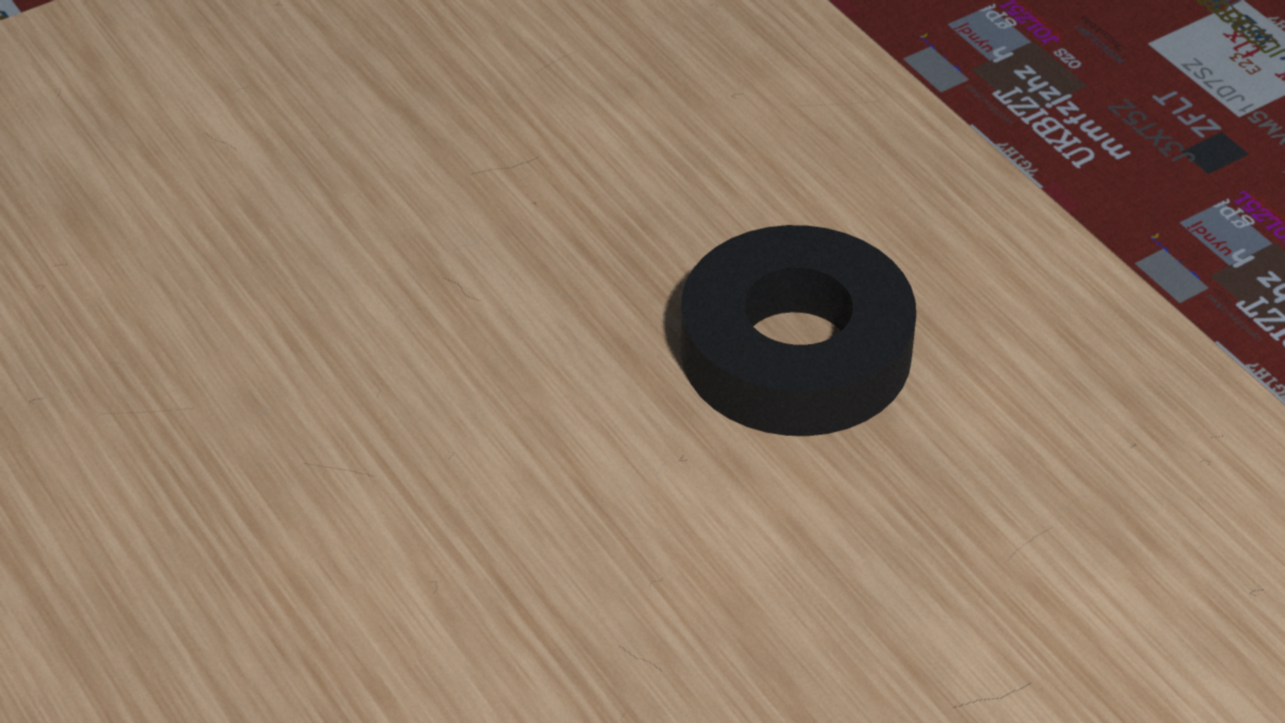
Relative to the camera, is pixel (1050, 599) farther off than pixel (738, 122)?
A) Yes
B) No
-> B)
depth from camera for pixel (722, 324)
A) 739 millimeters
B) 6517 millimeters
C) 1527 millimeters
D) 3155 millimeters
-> A)
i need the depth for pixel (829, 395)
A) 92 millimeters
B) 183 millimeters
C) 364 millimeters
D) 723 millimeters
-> D)
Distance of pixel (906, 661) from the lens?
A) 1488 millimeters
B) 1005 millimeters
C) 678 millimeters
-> C)
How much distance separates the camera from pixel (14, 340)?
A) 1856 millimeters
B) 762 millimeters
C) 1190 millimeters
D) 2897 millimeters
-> B)
